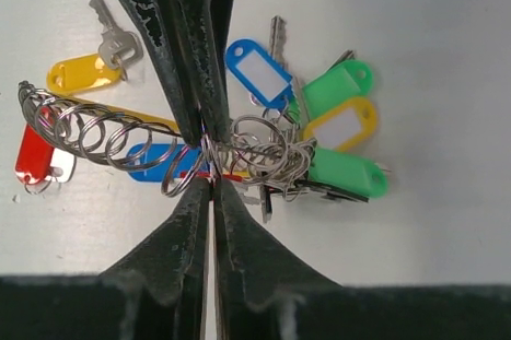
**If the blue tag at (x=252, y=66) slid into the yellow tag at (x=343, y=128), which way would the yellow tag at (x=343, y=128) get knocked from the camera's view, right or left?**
right

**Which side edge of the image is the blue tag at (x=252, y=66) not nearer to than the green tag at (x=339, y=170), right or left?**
right

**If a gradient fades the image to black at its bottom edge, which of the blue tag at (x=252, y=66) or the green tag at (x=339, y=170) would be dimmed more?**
the green tag

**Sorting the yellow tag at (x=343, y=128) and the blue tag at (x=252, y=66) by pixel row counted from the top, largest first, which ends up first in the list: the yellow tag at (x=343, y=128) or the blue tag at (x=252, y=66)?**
the yellow tag

